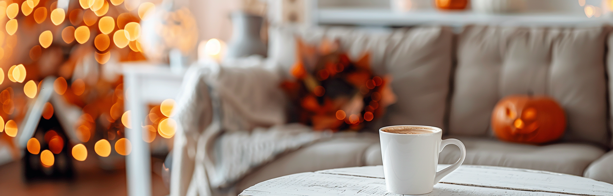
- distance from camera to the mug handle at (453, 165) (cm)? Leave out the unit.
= 89
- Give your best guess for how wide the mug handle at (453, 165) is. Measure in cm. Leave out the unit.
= 3
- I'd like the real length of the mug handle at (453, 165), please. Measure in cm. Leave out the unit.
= 7
